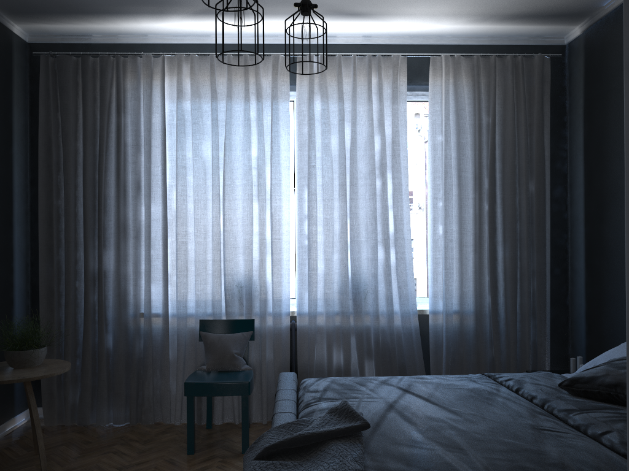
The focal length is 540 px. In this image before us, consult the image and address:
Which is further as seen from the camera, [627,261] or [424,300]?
[424,300]

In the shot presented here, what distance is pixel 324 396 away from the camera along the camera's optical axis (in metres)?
2.65

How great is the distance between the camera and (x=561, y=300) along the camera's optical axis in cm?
440

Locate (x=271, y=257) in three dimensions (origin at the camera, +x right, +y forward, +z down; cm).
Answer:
(-32, 407, 10)

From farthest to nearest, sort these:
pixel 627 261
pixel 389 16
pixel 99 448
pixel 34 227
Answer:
pixel 34 227 > pixel 389 16 > pixel 99 448 > pixel 627 261

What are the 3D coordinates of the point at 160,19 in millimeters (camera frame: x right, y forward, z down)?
(-1127, 3990, -1646)

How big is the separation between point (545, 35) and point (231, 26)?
2.98 m

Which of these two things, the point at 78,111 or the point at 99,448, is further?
the point at 78,111

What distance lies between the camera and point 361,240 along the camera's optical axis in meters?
4.12

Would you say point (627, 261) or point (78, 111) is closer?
point (627, 261)

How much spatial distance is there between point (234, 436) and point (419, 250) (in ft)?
6.82

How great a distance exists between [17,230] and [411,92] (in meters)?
3.29

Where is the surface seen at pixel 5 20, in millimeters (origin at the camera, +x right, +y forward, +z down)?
(-2232, 3931, -1617)

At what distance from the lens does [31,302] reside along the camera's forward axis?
4271 millimetres

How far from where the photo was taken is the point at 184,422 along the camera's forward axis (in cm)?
409

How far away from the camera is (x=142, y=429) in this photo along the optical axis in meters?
3.97

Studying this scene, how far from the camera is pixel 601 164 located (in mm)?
3927

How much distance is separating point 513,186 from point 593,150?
2.03 feet

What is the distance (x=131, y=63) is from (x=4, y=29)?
904 millimetres

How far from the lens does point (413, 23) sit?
4.09m

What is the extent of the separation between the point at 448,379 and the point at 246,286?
5.58 feet

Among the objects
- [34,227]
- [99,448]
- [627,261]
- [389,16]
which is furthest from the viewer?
[34,227]

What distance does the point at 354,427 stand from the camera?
1.94 metres
